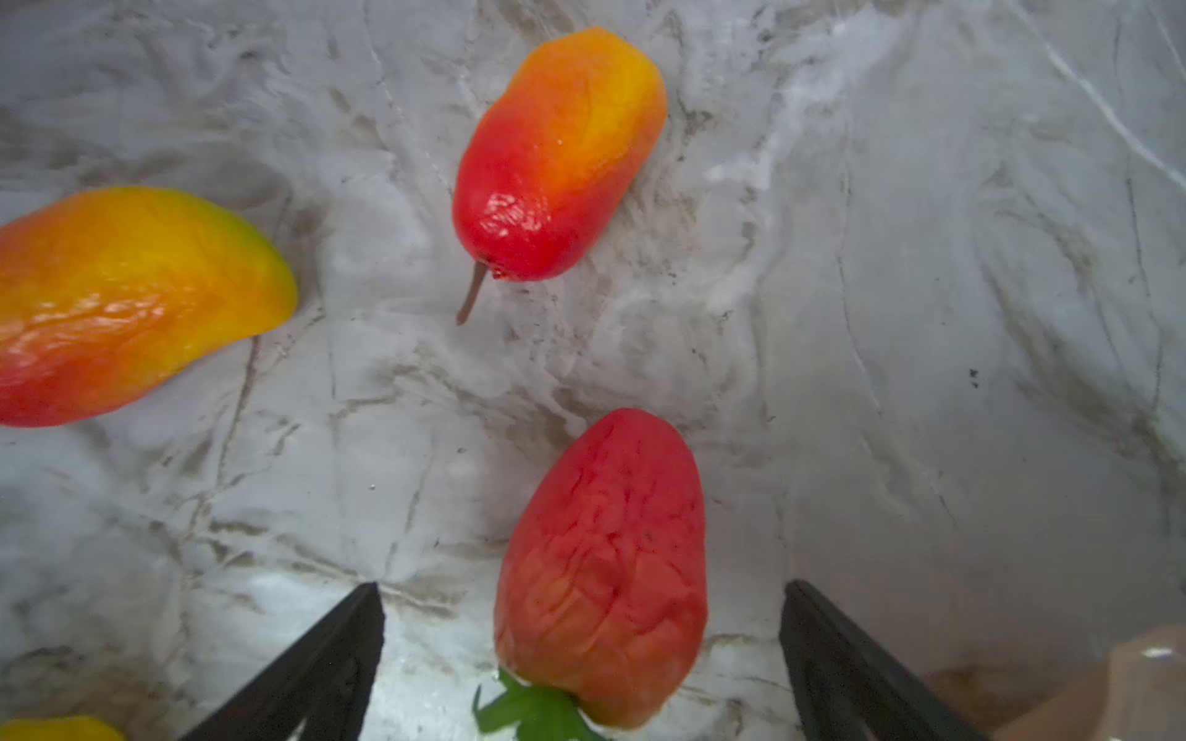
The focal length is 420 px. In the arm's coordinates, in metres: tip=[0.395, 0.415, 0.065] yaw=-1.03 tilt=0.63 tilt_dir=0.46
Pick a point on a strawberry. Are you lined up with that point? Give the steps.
Strawberry: at (603, 564)
Spot straight below the gripper: (579, 602)
Error right in the image ≈ 0.005 m
Error up in the image ≈ 0.009 m
Image right, in the arm's axes = (cos(yaw), sin(yaw)) = (cos(-1.03), sin(-1.03)) = (0.515, -0.857)
Image up, in the arm's axes = (-sin(yaw), cos(yaw)) = (0.857, 0.515)
Move = error right × image right + error up × image up = 0.005 × (0.515, -0.857) + 0.009 × (0.857, 0.515) = (0.010, 0.000) m
Target = tip + move = (0.395, 0.415) + (0.010, 0.000) = (0.405, 0.415) m
Length of the move = √(0.010² + 0.000²) = 0.010 m
Lined up (within 0.02 m)? 0.010 < 0.02, so yes
